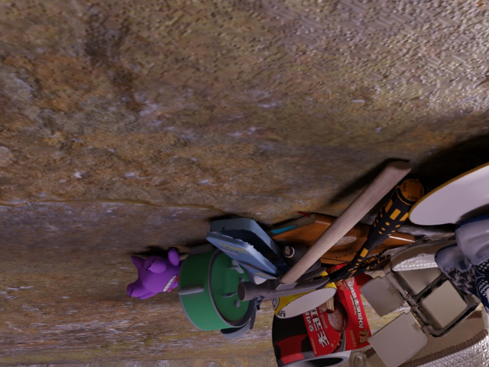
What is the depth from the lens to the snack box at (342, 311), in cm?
115.7
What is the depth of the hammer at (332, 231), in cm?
76.9
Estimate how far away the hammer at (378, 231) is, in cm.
83.4
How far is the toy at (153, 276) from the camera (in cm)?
92.6
